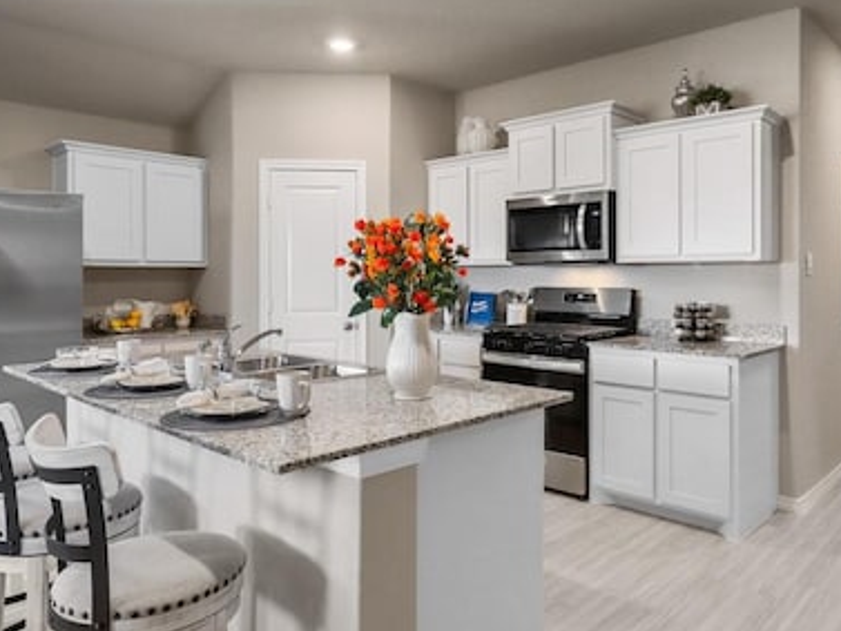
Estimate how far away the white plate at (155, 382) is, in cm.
231.6
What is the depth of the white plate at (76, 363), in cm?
282.1
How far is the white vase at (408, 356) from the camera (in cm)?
210.5
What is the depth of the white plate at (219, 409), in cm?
190.2
